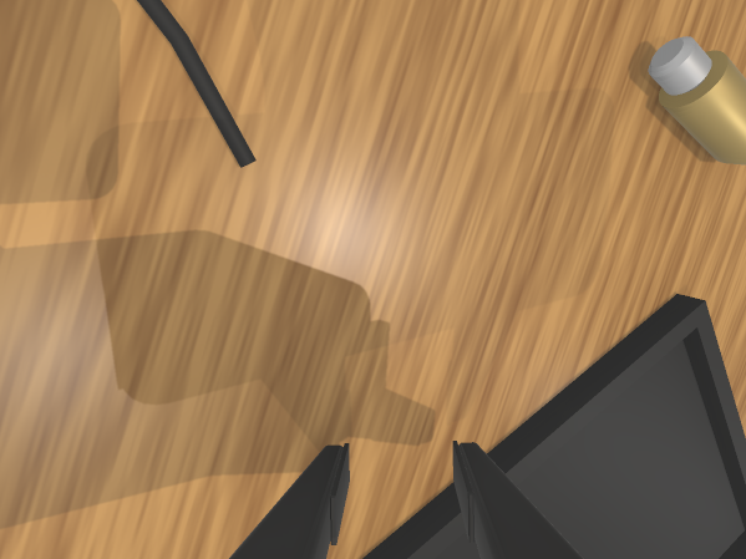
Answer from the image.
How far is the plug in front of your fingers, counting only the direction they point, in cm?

Approximately 1.3cm.

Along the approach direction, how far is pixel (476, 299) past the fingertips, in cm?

Approximately 1.4cm.

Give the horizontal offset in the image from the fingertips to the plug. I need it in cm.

Roughly 9.8cm to the right.

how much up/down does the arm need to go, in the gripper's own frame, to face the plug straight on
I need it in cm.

Approximately 10.6cm up.

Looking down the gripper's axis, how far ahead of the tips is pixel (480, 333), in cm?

1.7cm from the fingertips.

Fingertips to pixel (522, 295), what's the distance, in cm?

6.4cm from the fingertips.

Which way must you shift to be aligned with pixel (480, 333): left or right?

I'm going with right.

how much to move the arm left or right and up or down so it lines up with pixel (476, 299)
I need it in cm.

Roughly 2.4cm to the right and 4.4cm up.

